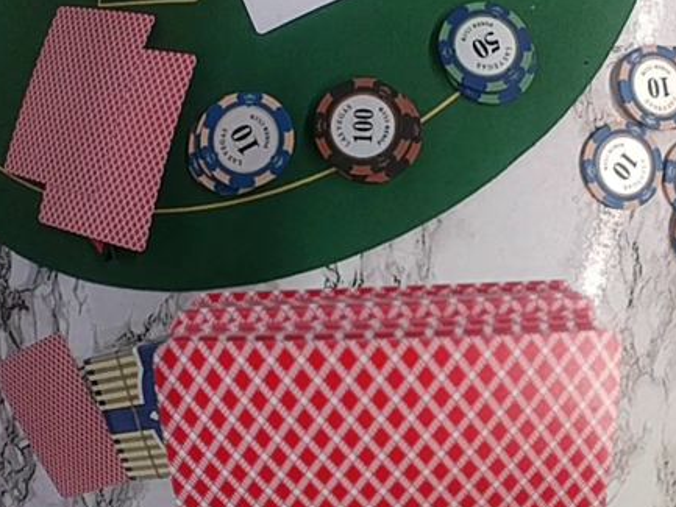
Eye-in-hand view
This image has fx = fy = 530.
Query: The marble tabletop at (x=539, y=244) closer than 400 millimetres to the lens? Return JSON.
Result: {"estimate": true}
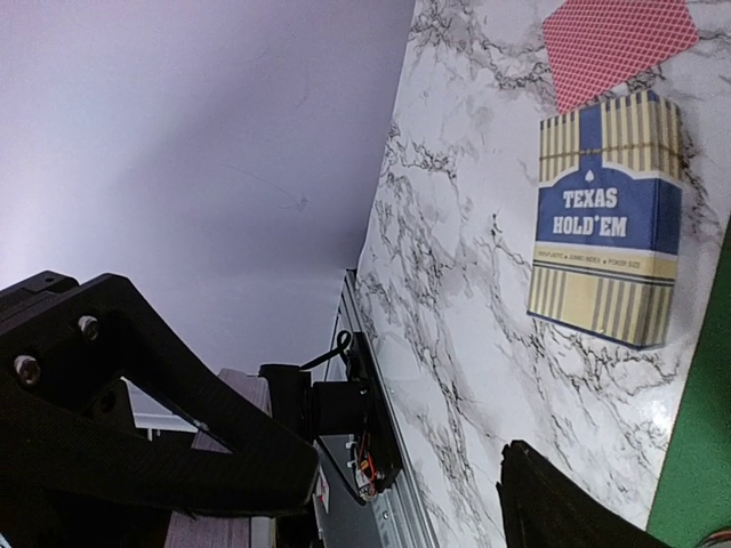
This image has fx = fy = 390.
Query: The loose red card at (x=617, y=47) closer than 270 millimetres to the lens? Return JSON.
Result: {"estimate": true}
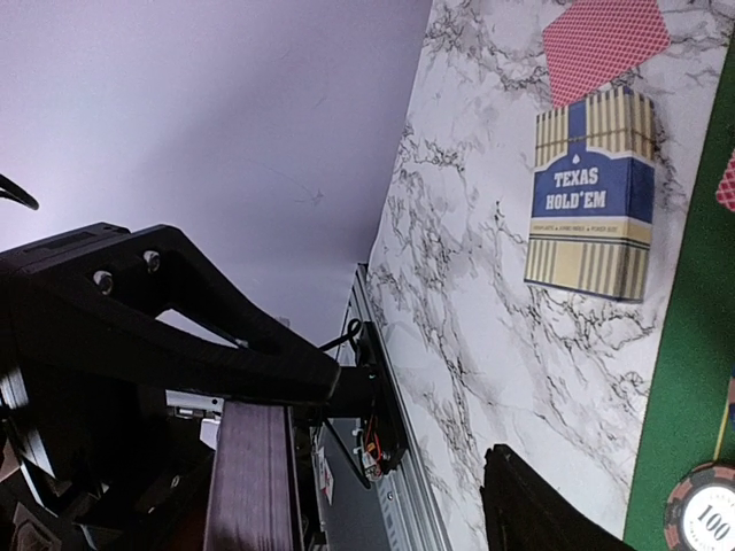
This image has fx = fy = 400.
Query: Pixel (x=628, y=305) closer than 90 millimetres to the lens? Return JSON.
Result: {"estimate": false}
